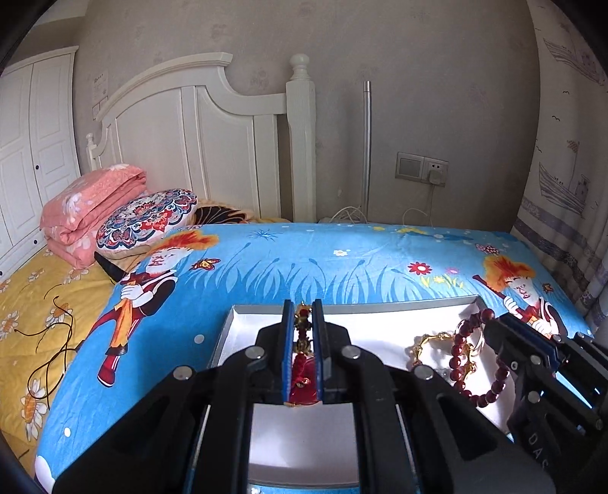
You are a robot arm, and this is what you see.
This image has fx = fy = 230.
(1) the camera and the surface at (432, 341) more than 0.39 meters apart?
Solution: No
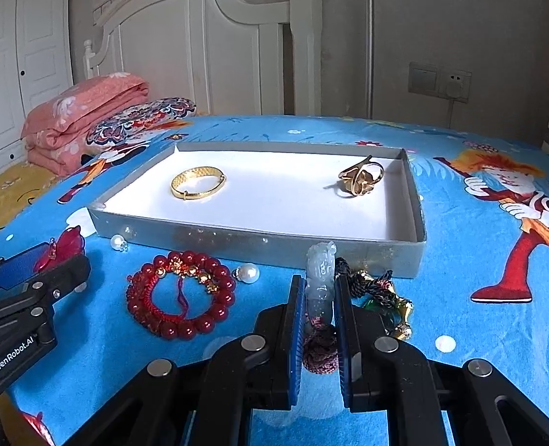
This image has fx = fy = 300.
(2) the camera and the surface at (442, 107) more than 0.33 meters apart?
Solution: Yes
